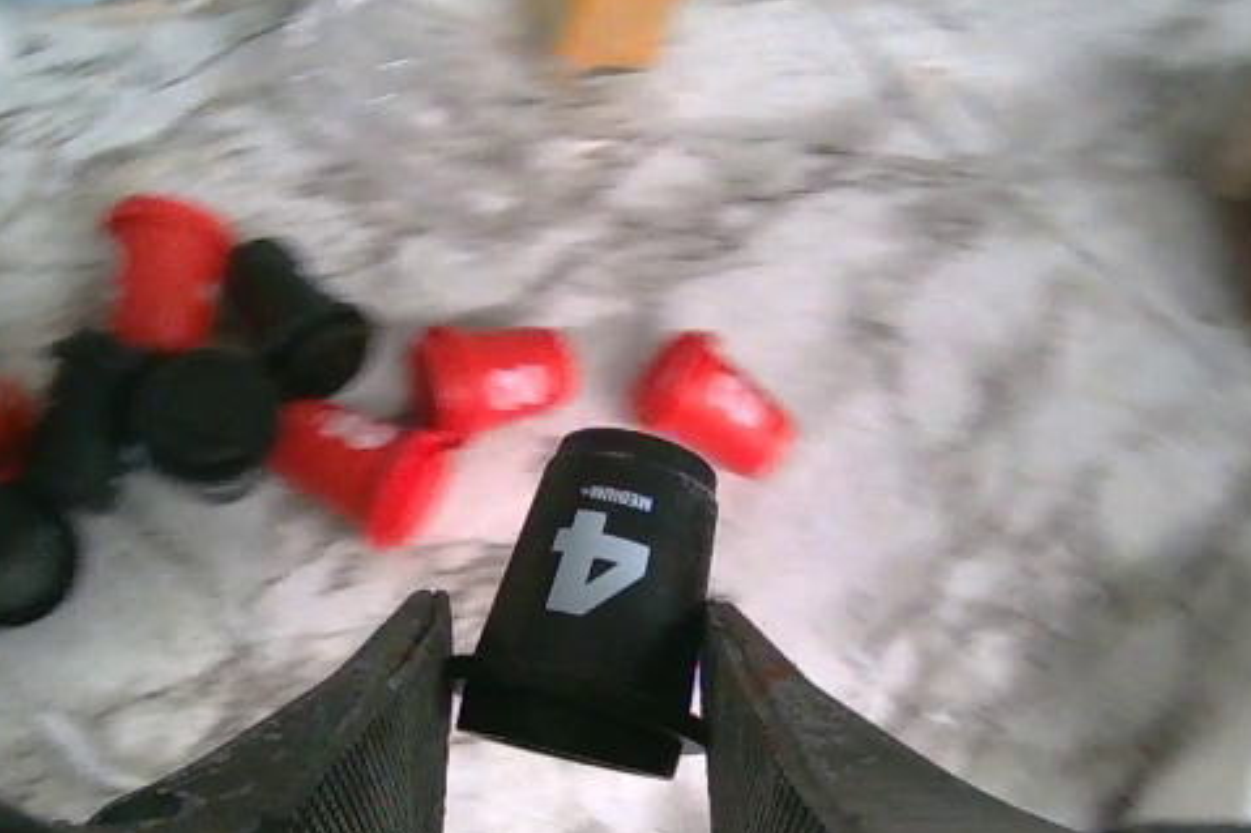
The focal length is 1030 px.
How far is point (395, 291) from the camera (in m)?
0.321
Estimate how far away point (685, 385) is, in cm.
29.7
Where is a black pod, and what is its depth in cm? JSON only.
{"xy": [581, 669], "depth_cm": 12.4}
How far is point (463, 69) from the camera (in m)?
0.354
